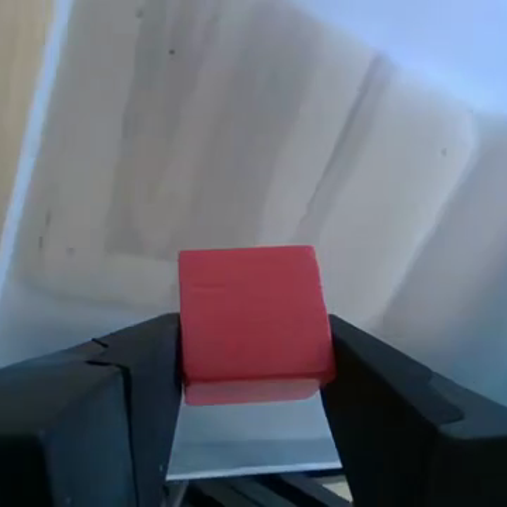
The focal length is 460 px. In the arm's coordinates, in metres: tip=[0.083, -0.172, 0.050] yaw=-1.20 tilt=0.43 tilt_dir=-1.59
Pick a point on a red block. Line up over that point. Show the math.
Red block: pixel (252, 317)
Where the gripper would land: (249, 337)
Error right in the image ≈ -0.005 m
Error up in the image ≈ 0.015 m
Image right, in the arm's axes = (cos(yaw), sin(yaw)) = (cos(-1.20), sin(-1.20)) = (0.362, -0.932)
Image up, in the arm's axes = (-sin(yaw), cos(yaw)) = (0.932, 0.362)
Move = error right × image right + error up × image up = -0.005 × (0.362, -0.932) + 0.015 × (0.932, 0.362) = (0.012, 0.010) m
New position = tip + move = (0.083, -0.172) + (0.012, 0.010) = (0.095, -0.162) m
Distance to move = √(0.012² + 0.010²) = 0.016 m
Lined up before moving (within 0.02 m)? 0.016 < 0.02, so yes
